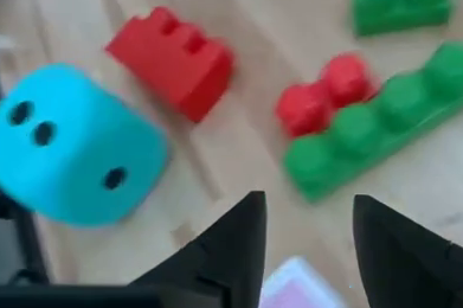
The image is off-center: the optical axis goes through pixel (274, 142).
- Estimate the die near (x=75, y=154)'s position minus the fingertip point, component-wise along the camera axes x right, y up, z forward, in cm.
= (-12.1, 1.2, 10.2)
